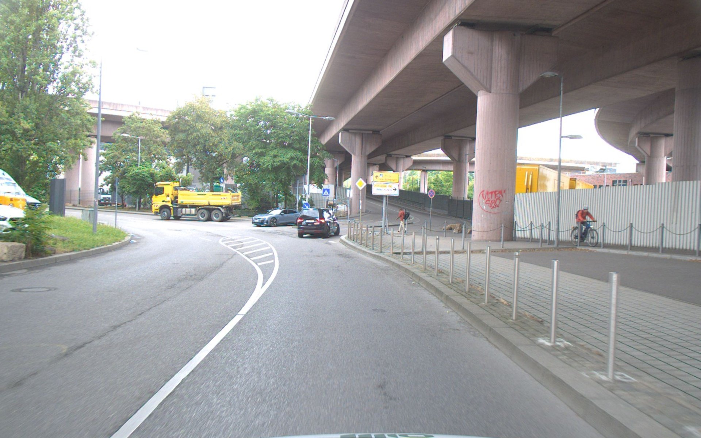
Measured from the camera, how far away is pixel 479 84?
92.8ft

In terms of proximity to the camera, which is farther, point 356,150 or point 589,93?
point 356,150

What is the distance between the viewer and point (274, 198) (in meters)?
72.2

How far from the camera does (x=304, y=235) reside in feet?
119

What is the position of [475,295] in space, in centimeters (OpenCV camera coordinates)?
(215, 137, 1061)

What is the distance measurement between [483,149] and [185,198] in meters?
33.7

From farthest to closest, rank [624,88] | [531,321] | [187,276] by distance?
1. [624,88]
2. [187,276]
3. [531,321]

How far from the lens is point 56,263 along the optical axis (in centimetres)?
1674

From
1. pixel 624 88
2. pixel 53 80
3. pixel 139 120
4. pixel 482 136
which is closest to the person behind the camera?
pixel 482 136

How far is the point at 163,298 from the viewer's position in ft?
35.1

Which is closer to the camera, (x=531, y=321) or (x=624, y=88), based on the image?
(x=531, y=321)

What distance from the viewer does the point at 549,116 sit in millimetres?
57014

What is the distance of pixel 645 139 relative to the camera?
6259 cm

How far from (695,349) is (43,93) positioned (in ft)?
163

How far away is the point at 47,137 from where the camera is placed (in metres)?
46.3

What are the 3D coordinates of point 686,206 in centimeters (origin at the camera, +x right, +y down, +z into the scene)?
(1273, -33, 2273)

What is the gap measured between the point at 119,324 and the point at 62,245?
1232cm

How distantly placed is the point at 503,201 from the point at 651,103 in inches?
1474

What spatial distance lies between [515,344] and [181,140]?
188ft

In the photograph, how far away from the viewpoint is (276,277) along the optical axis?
14190 mm

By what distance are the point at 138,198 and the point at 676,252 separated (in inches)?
2414

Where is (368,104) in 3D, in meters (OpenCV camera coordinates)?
(1.18, -9.72, 54.40)

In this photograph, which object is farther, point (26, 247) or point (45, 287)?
point (26, 247)
